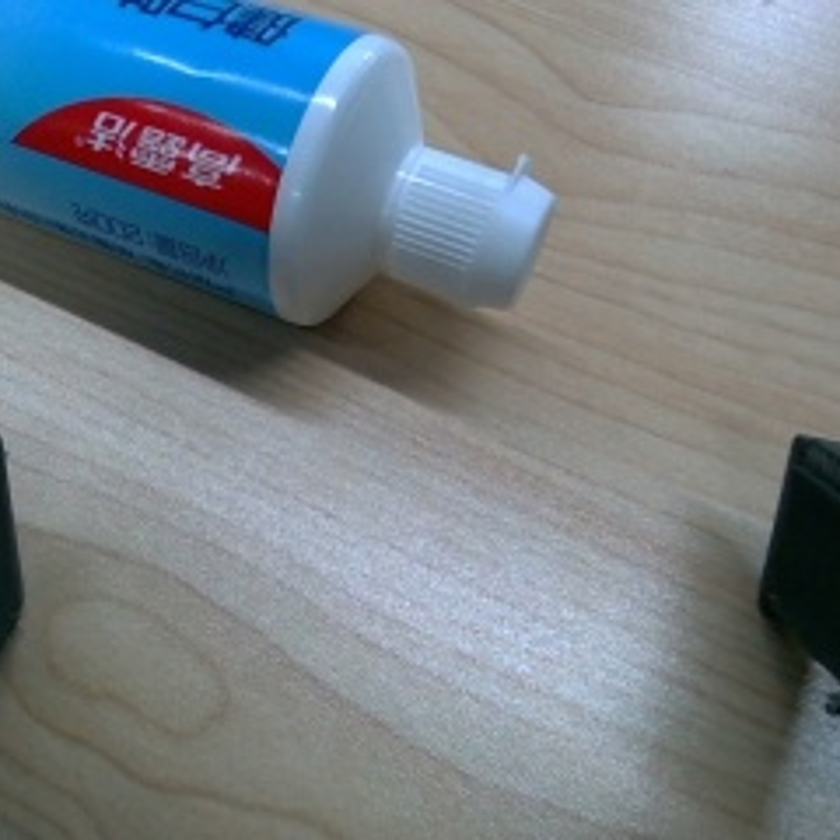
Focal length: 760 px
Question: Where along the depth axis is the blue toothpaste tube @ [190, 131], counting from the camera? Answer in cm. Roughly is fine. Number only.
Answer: 9

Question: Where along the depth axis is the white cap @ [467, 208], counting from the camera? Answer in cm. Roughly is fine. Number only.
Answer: 9

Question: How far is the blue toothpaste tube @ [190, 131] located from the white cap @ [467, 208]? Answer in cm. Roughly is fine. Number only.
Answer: 3

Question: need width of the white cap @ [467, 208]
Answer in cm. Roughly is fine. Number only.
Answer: 2

